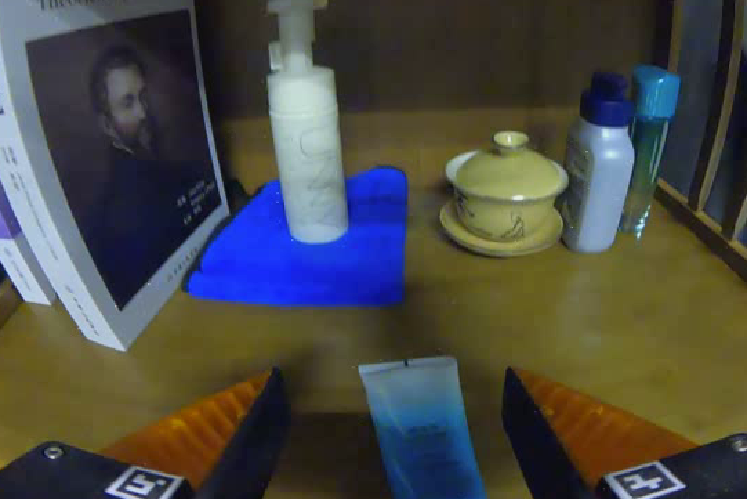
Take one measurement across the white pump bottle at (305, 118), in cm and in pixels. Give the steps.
Actual size ≈ 4.2 cm
Edges: (270, 122), (339, 115)
Size in the image = √((339 − 270)² + (122 − 115)²) = 69 px
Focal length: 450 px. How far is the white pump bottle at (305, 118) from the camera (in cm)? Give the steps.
Distance = focal length × actual size / size in the image = 450 × 4.2 / 69 = 27.4 cm
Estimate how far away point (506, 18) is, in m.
0.334
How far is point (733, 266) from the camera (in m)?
0.259
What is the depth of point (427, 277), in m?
0.286
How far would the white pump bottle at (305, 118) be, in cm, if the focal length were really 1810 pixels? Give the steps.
Distance = focal length × actual size / size in the image = 1810 × 4.2 / 69 = 110.2 cm
